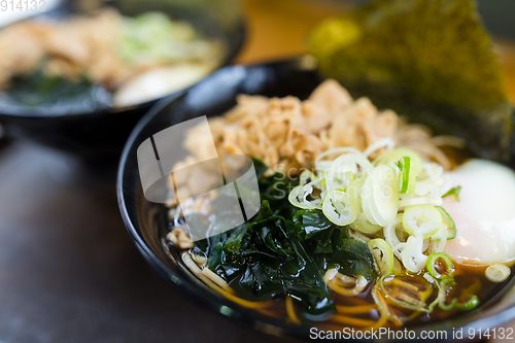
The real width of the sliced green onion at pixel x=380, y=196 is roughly 0.4 in.
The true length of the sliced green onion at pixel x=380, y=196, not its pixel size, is 0.7 in.
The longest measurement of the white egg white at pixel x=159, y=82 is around 2.3 in.
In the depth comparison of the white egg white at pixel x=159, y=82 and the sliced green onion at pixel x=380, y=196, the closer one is the sliced green onion.
